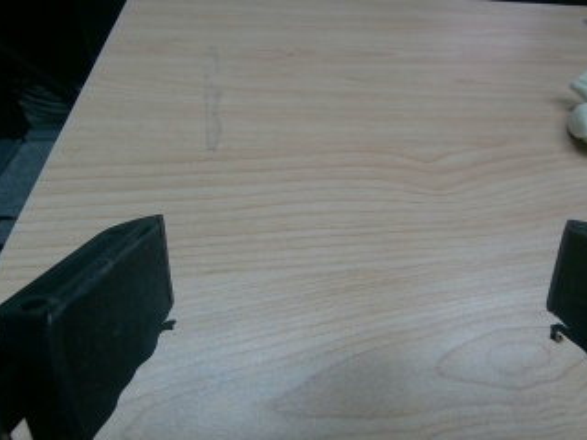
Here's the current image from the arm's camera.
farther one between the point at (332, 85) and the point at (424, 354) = point at (332, 85)
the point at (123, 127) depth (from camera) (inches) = 9.3
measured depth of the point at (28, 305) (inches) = 2.3
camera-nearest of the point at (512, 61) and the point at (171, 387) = point at (171, 387)
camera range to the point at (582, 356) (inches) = 5.4
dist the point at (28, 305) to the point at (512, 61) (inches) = 16.2
